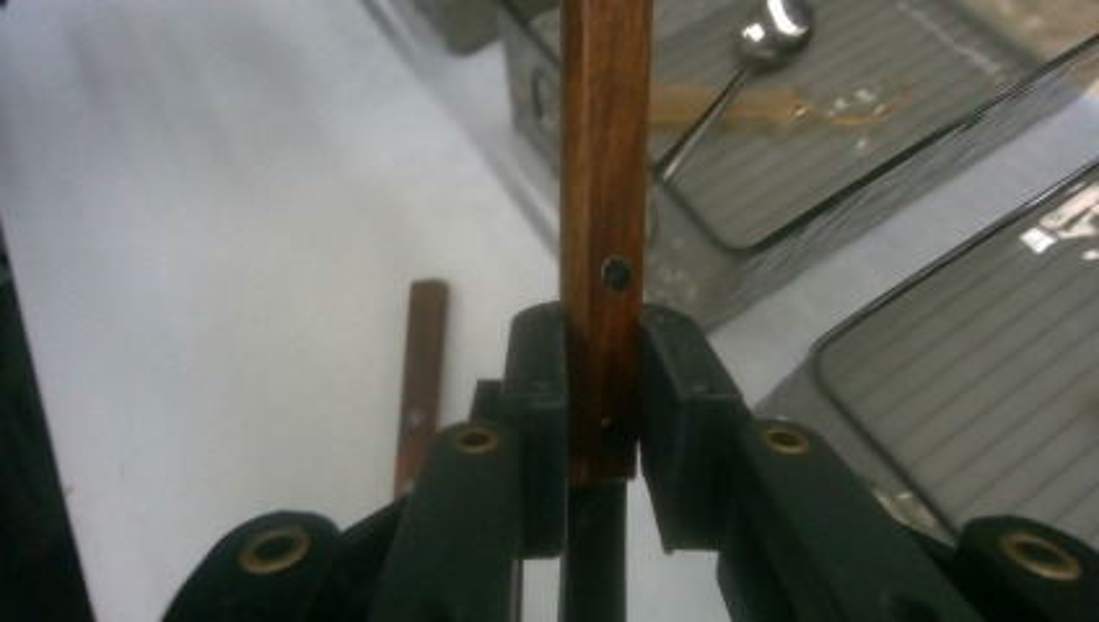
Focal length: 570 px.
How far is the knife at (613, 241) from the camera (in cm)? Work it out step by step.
Real size ≈ 1.3 cm
Edge pixels: (561, 241), (644, 242)
Apparent size = √((644 - 561)² + (242 - 241)²) = 83 px
Depth = focal length × real size / apparent size = 570 × 1.3 / 83 = 8.9 cm
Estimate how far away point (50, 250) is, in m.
0.268
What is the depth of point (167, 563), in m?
0.210
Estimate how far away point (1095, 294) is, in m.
0.241
